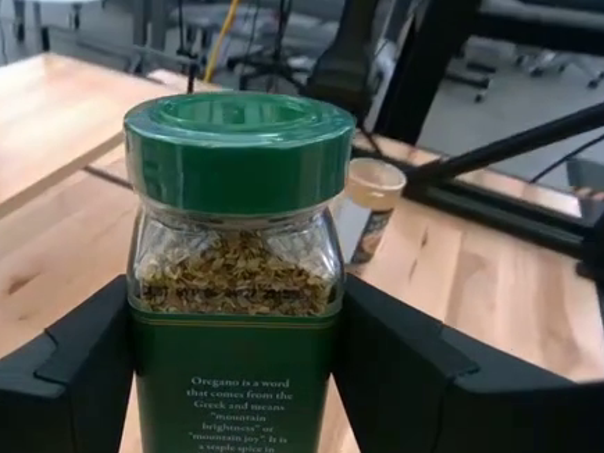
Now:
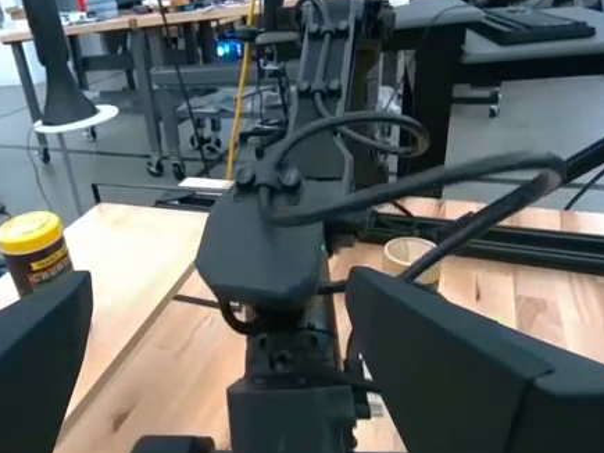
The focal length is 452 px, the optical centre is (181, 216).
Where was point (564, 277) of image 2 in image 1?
[511, 242]
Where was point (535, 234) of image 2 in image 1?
[494, 196]
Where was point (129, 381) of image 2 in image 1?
[39, 250]
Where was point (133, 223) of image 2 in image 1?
[79, 77]
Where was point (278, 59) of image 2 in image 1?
out of view
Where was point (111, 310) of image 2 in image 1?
[24, 153]
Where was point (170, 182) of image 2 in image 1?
hidden
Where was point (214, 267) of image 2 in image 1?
moved
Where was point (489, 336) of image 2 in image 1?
on the gripper
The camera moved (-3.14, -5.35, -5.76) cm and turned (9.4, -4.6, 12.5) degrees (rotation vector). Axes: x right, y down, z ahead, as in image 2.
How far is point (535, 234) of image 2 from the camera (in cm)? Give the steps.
Match in image 1: (494, 196)
Lens distortion: small
With the camera's turn undone = (494, 196) rotated by (-9.4, 4.6, -12.5) degrees = (544, 195)
Shift in y = 195 - 234 = -39 px
Pixels from centre = 195 - 216 = -21 px
Depth = (focal length * move down - pixels from centre * move ahead) / shift = (452 * (-5.35) - (-21) * (-5.76)) / (-39) = (-2418.2 - 120.96) / (-39) = -2539.16 / (-39) = 65.1 cm
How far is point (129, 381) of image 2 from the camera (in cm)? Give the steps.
Match in image 1: (39, 250)
Lens distortion: small
With the camera's turn undone = (39, 250) rotated by (-9.4, 4.6, -12.5) degrees = (93, 351)
Shift in x = 93 - 129 = -36 px
Pixels from centre = 93 - 181 = -88 px
Depth = (focal length * move right - pixels from centre * move ahead) / shift = (452 * (-3.14) - (-88) * (-5.76)) / (-36) = (-1419.28 - 506.88) / (-36) = -1926.16 / (-36) = 53.5 cm
